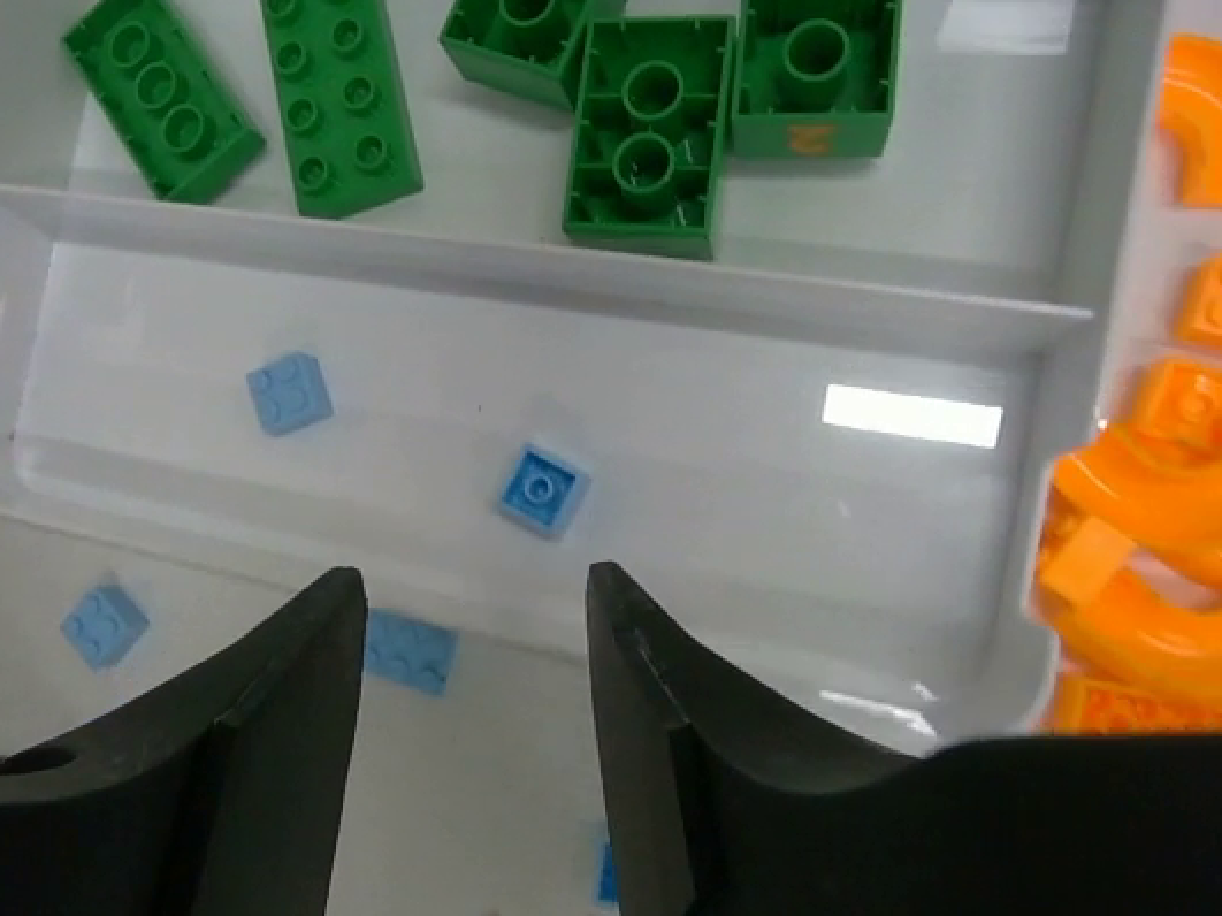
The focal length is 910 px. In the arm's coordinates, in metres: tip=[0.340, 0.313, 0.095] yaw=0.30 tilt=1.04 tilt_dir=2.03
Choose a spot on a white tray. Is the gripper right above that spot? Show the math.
White tray: pixel (852, 562)
Where the gripper would land: (561, 589)
Offset right in the picture: about 0.064 m
Offset up in the picture: about 0.004 m
Picture right, in the arm's axes = (cos(yaw), sin(yaw)) = (cos(0.30), sin(0.30)) = (0.955, 0.296)
Picture up, in the arm's axes = (-sin(yaw), cos(yaw)) = (-0.296, 0.955)
Move = offset right * picture right + offset up * picture up = 0.064 * (0.955, 0.296) + 0.004 * (-0.296, 0.955) = (0.060, 0.023) m
Goal = tip + move = (0.340, 0.313) + (0.060, 0.023) = (0.400, 0.336) m
Distance to move = sqrt(0.060^2 + 0.023^2) = 0.064 m
Lined up (within 0.02 m)? 0.064 >= 0.02, so no
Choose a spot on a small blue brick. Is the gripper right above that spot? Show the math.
Small blue brick: pixel (288, 392)
Where the gripper would land: (561, 589)
Offset right in the picture: about -0.064 m
Offset up in the picture: about 0.048 m
Picture right, in the arm's axes = (cos(yaw), sin(yaw)) = (cos(0.30), sin(0.30)) = (0.955, 0.296)
Picture up, in the arm's axes = (-sin(yaw), cos(yaw)) = (-0.296, 0.955)
Move = offset right * picture right + offset up * picture up = -0.064 * (0.955, 0.296) + 0.048 * (-0.296, 0.955) = (-0.075, 0.027) m
Goal = tip + move = (0.340, 0.313) + (-0.075, 0.027) = (0.265, 0.340) m
Distance to move = sqrt((-0.075)^2 + 0.027^2) = 0.080 m
Lined up (within 0.02 m)? 0.080 >= 0.02, so no
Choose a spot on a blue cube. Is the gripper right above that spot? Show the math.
Blue cube: pixel (544, 489)
Where the gripper would land: (561, 589)
Offset right in the picture: about -0.002 m
Offset up in the picture: about 0.021 m
Picture right, in the arm's axes = (cos(yaw), sin(yaw)) = (cos(0.30), sin(0.30)) = (0.955, 0.296)
Picture up, in the arm's axes = (-sin(yaw), cos(yaw)) = (-0.296, 0.955)
Move = offset right * picture right + offset up * picture up = -0.002 * (0.955, 0.296) + 0.021 * (-0.296, 0.955) = (-0.008, 0.019) m
Goal = tip + move = (0.340, 0.313) + (-0.008, 0.019) = (0.332, 0.332) m
Distance to move = sqrt((-0.008)^2 + 0.019^2) = 0.021 m
Lined up (within 0.02 m)? 0.021 >= 0.02, so no
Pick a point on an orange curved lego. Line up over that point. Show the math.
Orange curved lego: pixel (1200, 81)
Where the gripper would land: (561, 589)
Offset right in the picture: about 0.134 m
Offset up in the picture: about 0.098 m
Picture right, in the arm's axes = (cos(yaw), sin(yaw)) = (cos(0.30), sin(0.30)) = (0.955, 0.296)
Picture up, in the arm's axes = (-sin(yaw), cos(yaw)) = (-0.296, 0.955)
Move = offset right * picture right + offset up * picture up = 0.134 * (0.955, 0.296) + 0.098 * (-0.296, 0.955) = (0.099, 0.133) m
Goal = tip + move = (0.340, 0.313) + (0.099, 0.133) = (0.439, 0.446) m
Distance to move = sqrt(0.099^2 + 0.133^2) = 0.166 m
Lined up before moving (within 0.02 m)? 0.166 >= 0.02, so no
